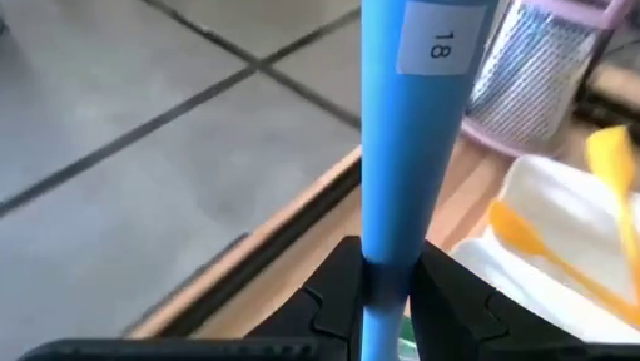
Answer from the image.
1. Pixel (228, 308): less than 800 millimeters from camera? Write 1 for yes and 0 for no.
1
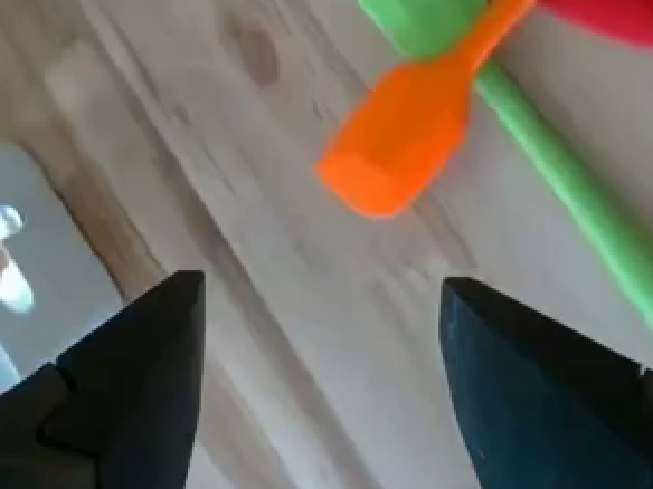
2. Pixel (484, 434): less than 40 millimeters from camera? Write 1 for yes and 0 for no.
0
